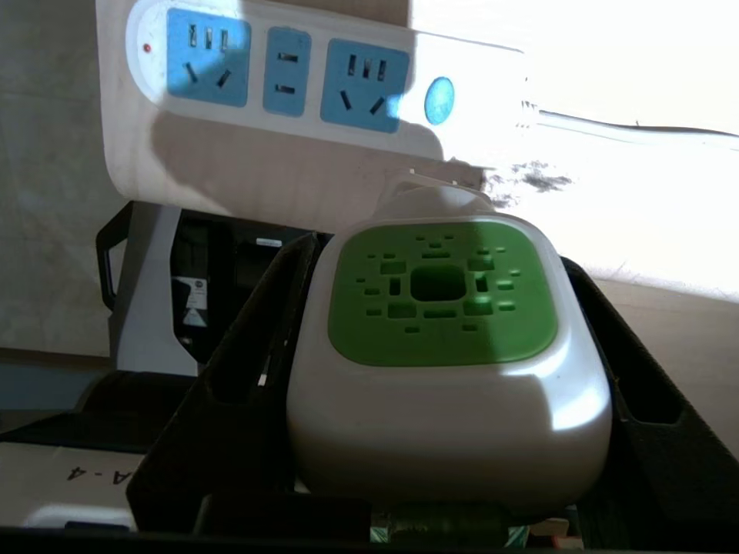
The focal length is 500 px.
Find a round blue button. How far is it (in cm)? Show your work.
Position in the image: (441, 89)
Edges: (437, 125), (441, 77)
Apparent size = √((441 − 437)² + (125 − 77)²) = 48 px
True size ≈ 2.0 cm
Distance from the camera = focal length × true size ÷ apparent size = 500 × 2.0 ÷ 48 = 20.8 cm
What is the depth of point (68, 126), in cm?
107.7
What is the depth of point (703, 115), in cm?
24.1
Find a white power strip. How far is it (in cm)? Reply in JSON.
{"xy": [475, 137], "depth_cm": 22.0}
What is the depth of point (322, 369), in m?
0.073
